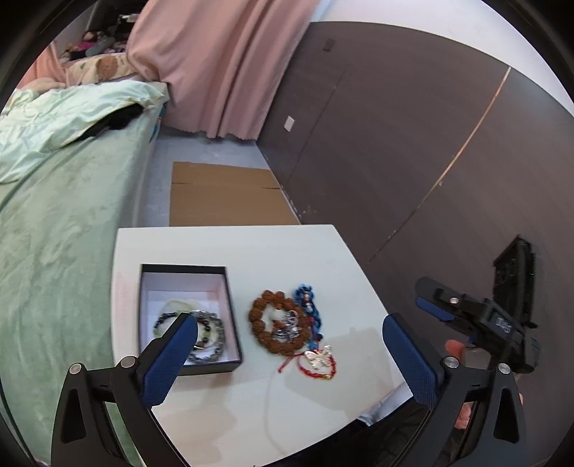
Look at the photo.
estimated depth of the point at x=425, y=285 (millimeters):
166
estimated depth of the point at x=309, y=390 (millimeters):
248
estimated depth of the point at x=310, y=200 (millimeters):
1161
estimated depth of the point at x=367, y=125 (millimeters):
798
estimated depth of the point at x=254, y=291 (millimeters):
323
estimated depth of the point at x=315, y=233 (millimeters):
468
